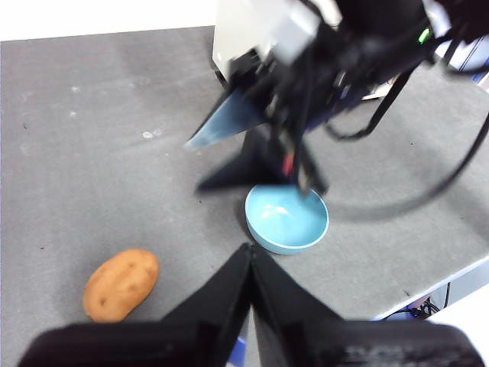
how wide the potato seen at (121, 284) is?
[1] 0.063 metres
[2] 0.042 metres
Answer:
[1]
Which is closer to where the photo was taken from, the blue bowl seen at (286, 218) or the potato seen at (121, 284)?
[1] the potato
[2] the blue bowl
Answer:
[1]
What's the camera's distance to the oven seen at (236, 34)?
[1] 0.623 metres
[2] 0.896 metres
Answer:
[1]
